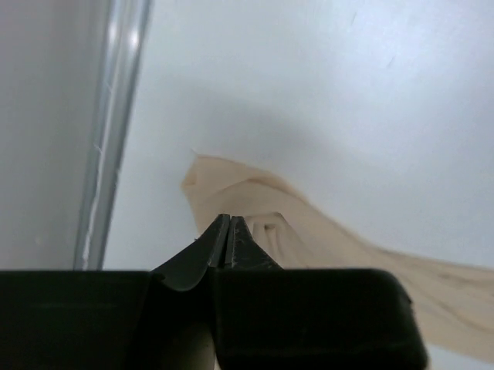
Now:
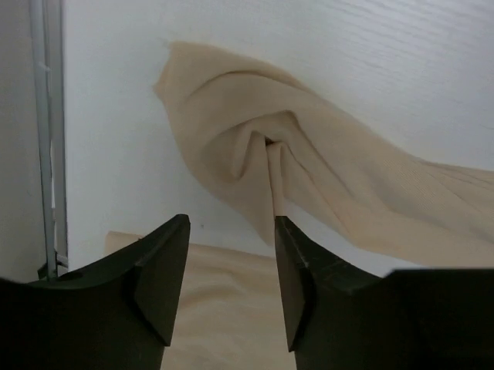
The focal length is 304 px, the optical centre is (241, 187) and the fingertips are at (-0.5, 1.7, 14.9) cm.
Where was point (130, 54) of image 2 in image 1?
[167, 159]
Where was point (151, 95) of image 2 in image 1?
[180, 192]
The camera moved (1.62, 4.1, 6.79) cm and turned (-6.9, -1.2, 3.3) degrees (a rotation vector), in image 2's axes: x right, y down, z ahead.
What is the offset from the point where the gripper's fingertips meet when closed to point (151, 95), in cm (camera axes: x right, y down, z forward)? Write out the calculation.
Same point in image 1: (180, 192)
Lens distortion: small
Without the rotation = (180, 192) rotated by (6.9, 1.2, -3.3) degrees = (186, 159)
Shift in y = 159 - 95 = 64 px
Pixels from centre = 159 - 187 = -28 px
Depth = (focal length * move down - pixels from centre * move ahead) / shift = (304 * 4.1 - (-28) * 6.79) / 64 = (1246.4 - (-190.12)) / 64 = 1436.52 / 64 = 22.4 cm
Right of the camera = (x - centre x) * depth / focal length = (151 - 241) * 22.4 / 304 = -6.6 cm
Down from the camera = (y - centre y) * depth / focal length = (95 - 187) * 22.4 / 304 = -6.8 cm
Offset = (right, down, depth) - fingertips = (-6.6, -6.8, 22.4) - (-0.5, 1.7, 14.9) = (-6.1, -8.5, 7.5) cm
Would the fingertips close on that exact spot? no
